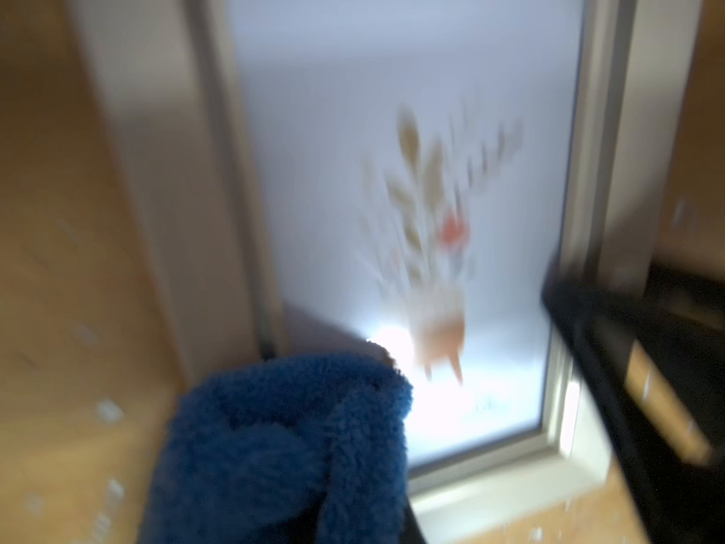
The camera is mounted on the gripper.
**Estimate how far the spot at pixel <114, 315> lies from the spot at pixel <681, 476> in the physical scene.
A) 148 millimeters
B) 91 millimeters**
A

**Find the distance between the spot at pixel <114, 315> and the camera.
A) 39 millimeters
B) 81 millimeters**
B

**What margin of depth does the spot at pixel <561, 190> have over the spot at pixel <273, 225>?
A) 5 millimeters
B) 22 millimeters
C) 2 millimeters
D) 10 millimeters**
B

